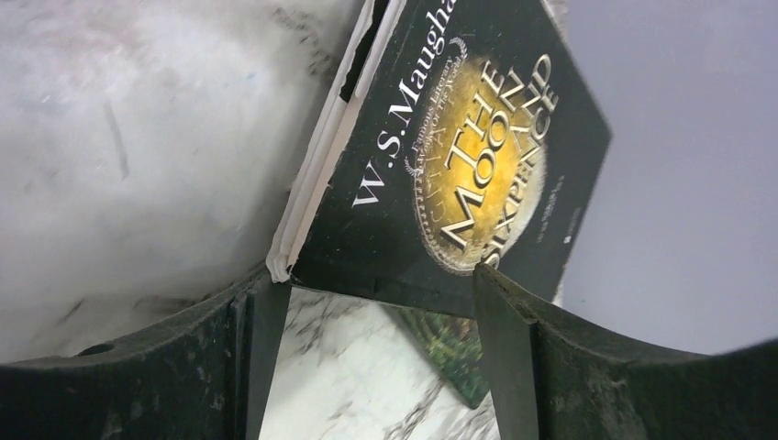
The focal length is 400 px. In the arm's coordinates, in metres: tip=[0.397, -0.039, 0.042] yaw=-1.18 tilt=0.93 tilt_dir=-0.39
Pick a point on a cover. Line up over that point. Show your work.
Cover: at (462, 181)
Going straight down, the gripper lands at: (377, 272)
Error right in the image ≈ 0.047 m
Error up in the image ≈ 0.029 m
Image right, in the arm's axes = (cos(yaw), sin(yaw)) = (cos(-1.18), sin(-1.18)) = (0.381, -0.925)
Image up, in the arm's axes = (-sin(yaw), cos(yaw)) = (0.925, 0.381)
Move = error right × image right + error up × image up = 0.047 × (0.381, -0.925) + 0.029 × (0.925, 0.381) = (0.045, -0.032) m
Goal = tip + move = (0.397, -0.039) + (0.045, -0.032) = (0.442, -0.071) m
Length of the move = √(0.045² + (-0.032)²) = 0.055 m
Lined up already (within 0.02 m)? 0.055 ≥ 0.02, so no
